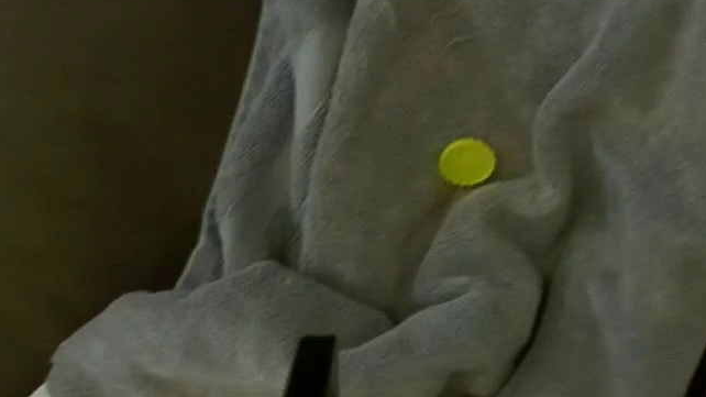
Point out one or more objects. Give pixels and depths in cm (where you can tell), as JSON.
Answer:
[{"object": "yellow ring", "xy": [465, 163]}, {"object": "grey blanket", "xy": [633, 190], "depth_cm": 43.6}]

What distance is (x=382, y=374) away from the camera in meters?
0.435

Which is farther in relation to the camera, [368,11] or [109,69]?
[109,69]

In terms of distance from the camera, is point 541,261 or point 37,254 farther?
point 37,254

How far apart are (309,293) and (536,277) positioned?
0.134 m

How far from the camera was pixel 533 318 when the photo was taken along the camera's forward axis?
472 millimetres

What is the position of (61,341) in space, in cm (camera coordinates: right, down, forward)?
(-20.5, 10.2, 57.8)

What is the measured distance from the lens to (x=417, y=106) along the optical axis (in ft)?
1.480

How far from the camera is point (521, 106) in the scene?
451 millimetres

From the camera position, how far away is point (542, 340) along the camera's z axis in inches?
18.87

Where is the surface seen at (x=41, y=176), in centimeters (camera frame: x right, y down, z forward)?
(-19.7, -1.3, 53.1)

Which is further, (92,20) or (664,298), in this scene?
(92,20)

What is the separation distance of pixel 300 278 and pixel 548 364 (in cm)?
15.9

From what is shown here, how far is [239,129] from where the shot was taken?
47.9cm

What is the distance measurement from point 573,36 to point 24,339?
0.425 metres

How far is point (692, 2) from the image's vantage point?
1.290 ft

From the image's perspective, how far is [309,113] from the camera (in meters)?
0.443

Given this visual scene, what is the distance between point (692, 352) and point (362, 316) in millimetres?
196
